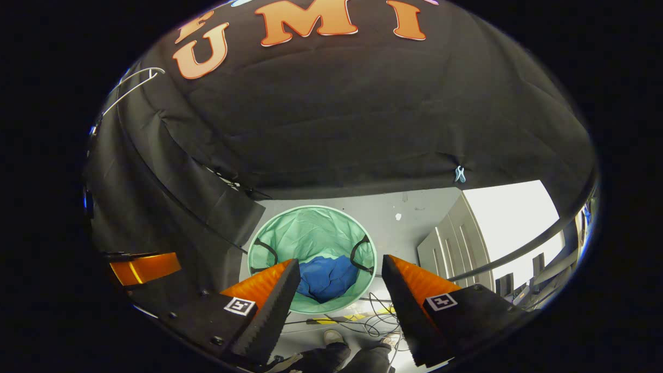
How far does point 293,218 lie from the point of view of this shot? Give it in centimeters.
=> 63.6 centimeters.
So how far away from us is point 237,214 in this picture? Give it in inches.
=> 42.5 inches.
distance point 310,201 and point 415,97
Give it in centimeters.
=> 103.6 centimeters.
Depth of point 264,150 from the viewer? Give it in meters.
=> 0.858 meters.
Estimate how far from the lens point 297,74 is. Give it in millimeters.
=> 545 millimeters.
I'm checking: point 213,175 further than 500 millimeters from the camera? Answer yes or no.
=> Yes.
